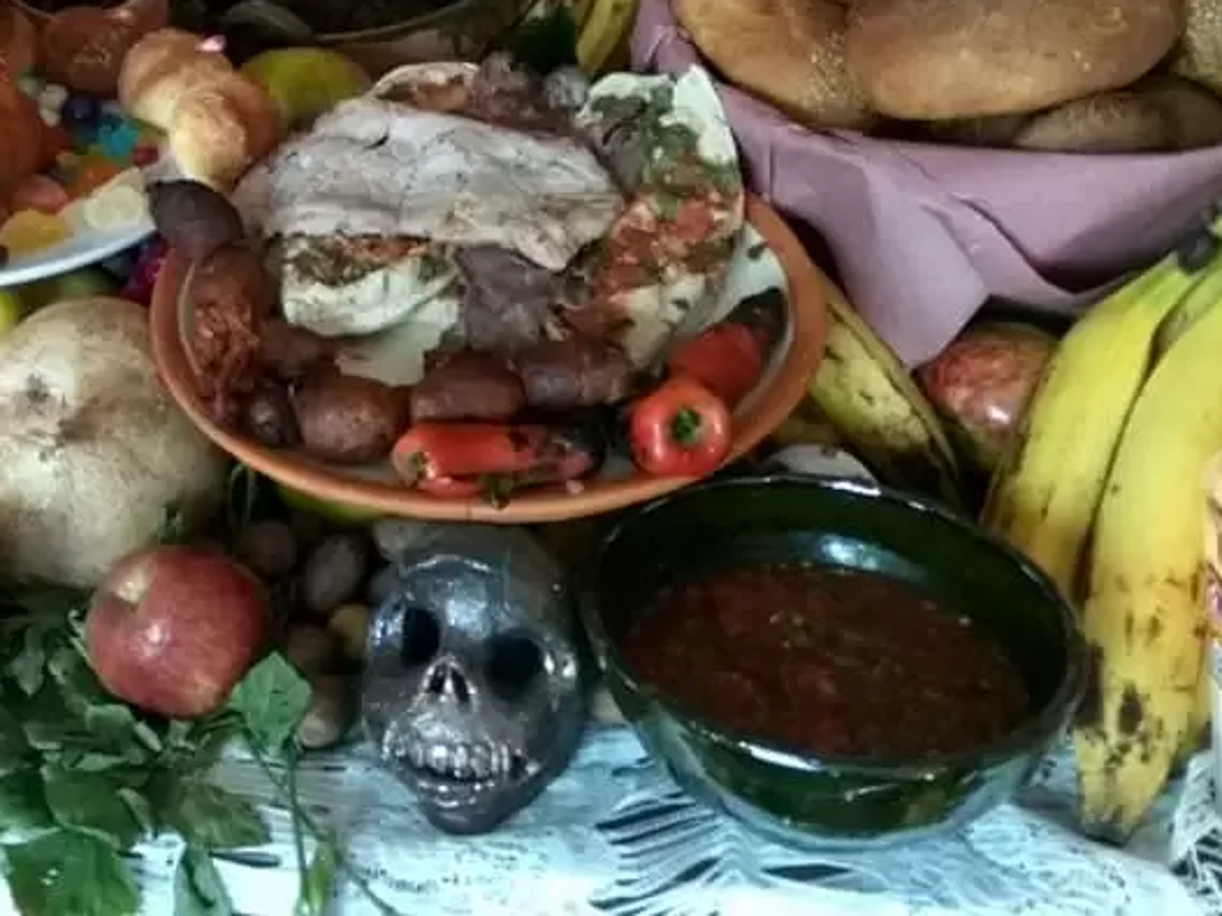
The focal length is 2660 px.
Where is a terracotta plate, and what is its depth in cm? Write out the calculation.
Position in the image: (543, 504)
Edge pixels: (223, 448), (817, 355)
Span in the image = sqrt((817 - 223)^2 + (448 - 355)^2) = 601 px
Actual span: about 22.3 cm
Distance = focal length * actual span / span in the image = 2660 * 22.3 / 601 = 98.7 cm
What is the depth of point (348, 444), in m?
0.97
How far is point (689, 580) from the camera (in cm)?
95.7
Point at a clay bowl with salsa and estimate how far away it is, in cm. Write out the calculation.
Position in the image: (831, 657)
Edge pixels: (585, 592), (1072, 713)
Span in the image = sqrt((1072 - 585)^2 + (713 - 592)^2) = 502 px
Actual span: about 17.3 cm
Distance = focal length * actual span / span in the image = 2660 * 17.3 / 502 = 91.7 cm
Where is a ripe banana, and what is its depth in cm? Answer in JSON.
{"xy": [1165, 543], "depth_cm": 93.2}
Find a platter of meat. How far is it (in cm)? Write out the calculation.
Position in the image: (490, 297)
Edge pixels: (151, 311), (819, 288)
Span in the image = sqrt((819 - 151)^2 + (311 - 288)^2) = 668 px
Actual span: about 26.0 cm
Distance = focal length * actual span / span in the image = 2660 * 26.0 / 668 = 103.5 cm
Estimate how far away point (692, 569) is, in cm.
96.1
